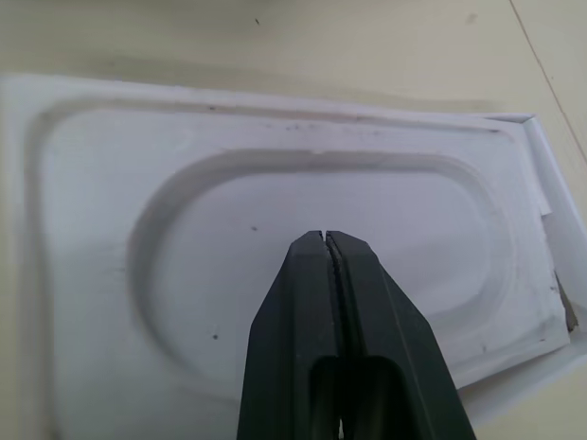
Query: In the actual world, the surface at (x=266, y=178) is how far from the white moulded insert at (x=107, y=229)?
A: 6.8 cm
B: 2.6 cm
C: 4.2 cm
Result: C: 4.2 cm
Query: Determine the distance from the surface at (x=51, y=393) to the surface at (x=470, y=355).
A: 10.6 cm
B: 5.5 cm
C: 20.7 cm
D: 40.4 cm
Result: A: 10.6 cm
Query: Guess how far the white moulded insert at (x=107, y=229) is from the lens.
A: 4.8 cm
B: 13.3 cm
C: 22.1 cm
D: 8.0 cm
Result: D: 8.0 cm
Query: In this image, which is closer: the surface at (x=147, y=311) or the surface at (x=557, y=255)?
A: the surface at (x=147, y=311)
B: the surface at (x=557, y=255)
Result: A: the surface at (x=147, y=311)
